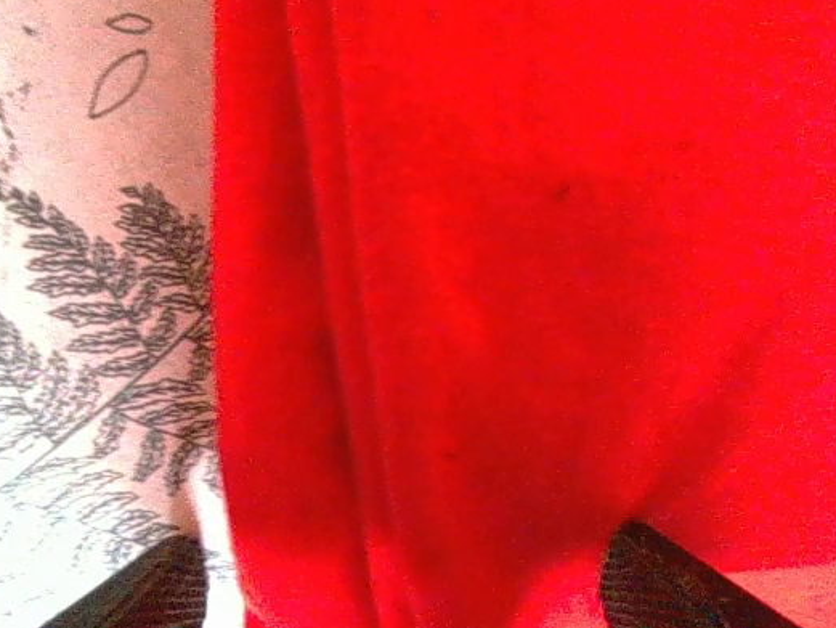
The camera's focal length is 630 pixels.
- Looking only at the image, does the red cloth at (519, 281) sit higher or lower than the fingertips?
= higher
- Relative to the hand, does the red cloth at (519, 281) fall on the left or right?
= right
